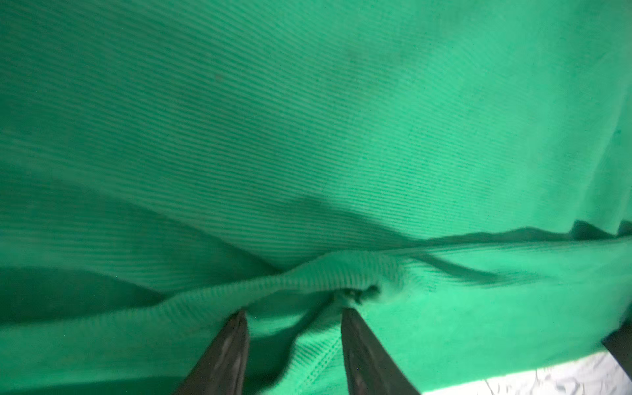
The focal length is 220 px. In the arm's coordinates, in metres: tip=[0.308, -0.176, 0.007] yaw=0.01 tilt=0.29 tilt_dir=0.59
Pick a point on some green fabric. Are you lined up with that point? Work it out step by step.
Green fabric: pixel (262, 155)
Where the gripper would land: (293, 316)
Error right in the picture ≈ -0.010 m
Error up in the picture ≈ 0.066 m
Picture right, in the arm's axes = (cos(yaw), sin(yaw)) = (cos(0.01), sin(0.01)) = (1.000, 0.010)
Picture up, in the arm's axes = (-sin(yaw), cos(yaw)) = (-0.010, 1.000)
Move = error right * picture right + error up * picture up = -0.010 * (1.000, 0.010) + 0.066 * (-0.010, 1.000) = (-0.011, 0.066) m
Goal = tip + move = (0.308, -0.176) + (-0.011, 0.066) = (0.297, -0.110) m
Length of the move = sqrt((-0.011)^2 + 0.066^2) = 0.067 m
Lined up (within 0.02 m)? 0.067 >= 0.02, so no
